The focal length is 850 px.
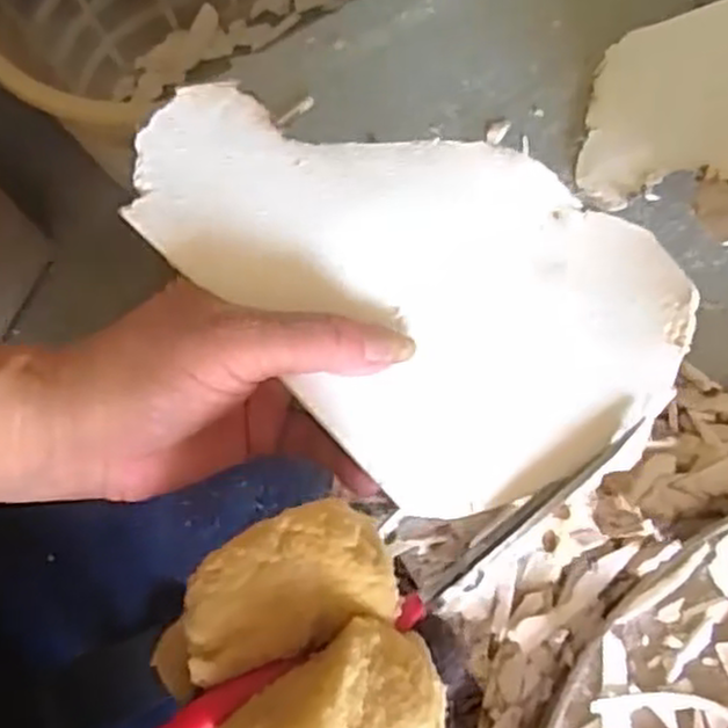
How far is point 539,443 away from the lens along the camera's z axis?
29.0 cm

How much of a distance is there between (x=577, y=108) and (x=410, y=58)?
0.348ft

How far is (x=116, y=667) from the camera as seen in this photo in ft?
1.23

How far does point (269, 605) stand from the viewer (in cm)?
23.4

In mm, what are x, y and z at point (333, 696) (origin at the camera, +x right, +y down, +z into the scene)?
(-7, 79, 211)

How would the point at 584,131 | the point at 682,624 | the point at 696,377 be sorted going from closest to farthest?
the point at 682,624
the point at 696,377
the point at 584,131

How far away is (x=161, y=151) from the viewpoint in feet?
1.02

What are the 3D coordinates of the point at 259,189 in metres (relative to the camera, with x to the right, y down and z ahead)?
(-0.038, -0.064, 0.306)

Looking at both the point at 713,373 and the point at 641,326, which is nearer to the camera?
the point at 641,326

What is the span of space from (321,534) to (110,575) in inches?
7.71

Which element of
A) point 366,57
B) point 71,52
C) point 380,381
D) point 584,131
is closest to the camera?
point 380,381

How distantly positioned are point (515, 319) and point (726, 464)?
5.37 inches

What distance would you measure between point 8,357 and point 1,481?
41mm

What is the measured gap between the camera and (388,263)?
0.990 feet

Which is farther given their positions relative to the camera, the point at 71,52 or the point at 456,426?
the point at 71,52

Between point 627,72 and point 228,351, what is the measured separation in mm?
313

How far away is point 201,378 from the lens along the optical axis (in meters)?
0.26

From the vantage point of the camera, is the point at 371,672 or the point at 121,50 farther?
the point at 121,50

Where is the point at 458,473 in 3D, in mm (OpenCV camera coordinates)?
(32, 37, 291)

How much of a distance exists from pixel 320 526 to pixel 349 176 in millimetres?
138

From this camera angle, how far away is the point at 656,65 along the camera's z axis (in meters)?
0.45

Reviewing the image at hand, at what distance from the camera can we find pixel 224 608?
235mm

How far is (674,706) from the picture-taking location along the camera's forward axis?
341mm
